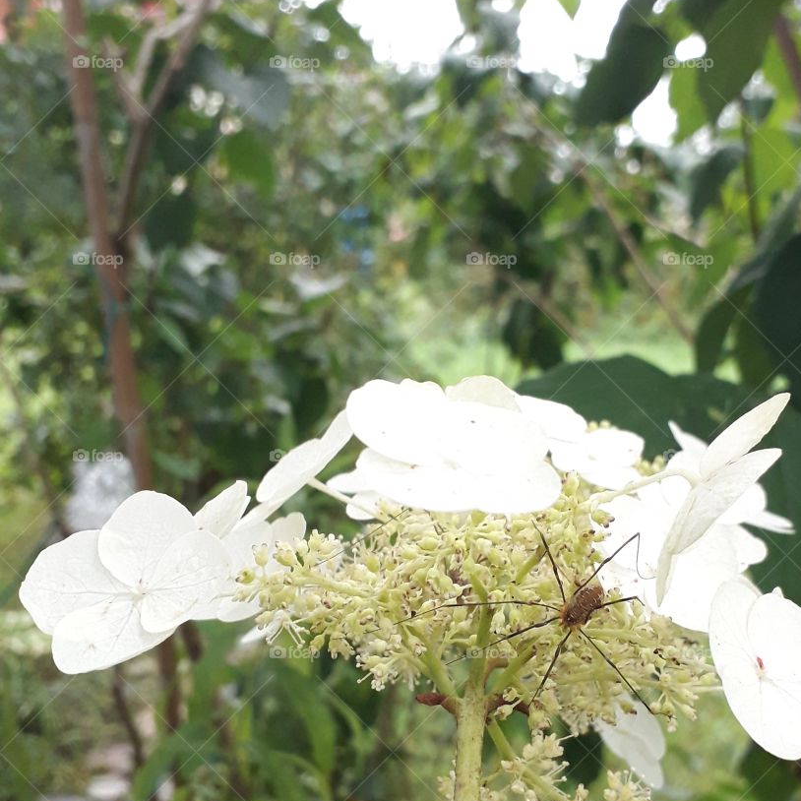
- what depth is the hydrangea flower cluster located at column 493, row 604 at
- Approximately 244 mm.
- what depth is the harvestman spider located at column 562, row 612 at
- Approximately 245 mm.
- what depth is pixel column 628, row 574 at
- Approximately 266 mm.
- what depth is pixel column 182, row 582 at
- Approximately 264 mm.
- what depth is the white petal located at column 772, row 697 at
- Approximately 251 mm.
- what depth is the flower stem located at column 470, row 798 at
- Approximately 240 mm.
